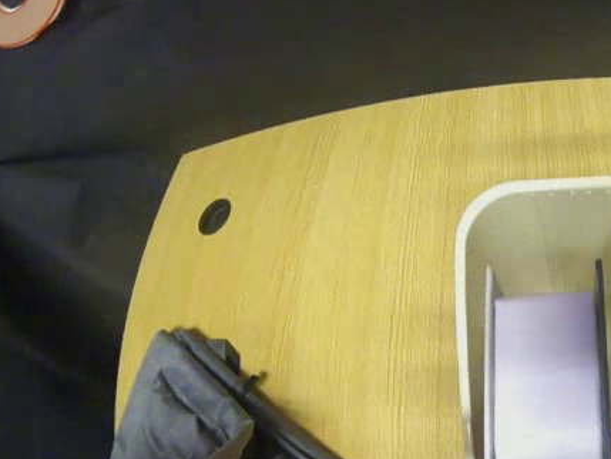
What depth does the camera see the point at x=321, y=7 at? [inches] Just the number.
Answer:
16.0
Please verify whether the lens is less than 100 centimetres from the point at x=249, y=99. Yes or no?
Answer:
yes
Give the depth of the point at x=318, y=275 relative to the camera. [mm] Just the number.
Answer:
481
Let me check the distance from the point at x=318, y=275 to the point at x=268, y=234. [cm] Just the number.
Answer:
10.8
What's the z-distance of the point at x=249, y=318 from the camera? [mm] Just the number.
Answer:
509
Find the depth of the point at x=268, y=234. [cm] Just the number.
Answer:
55.8
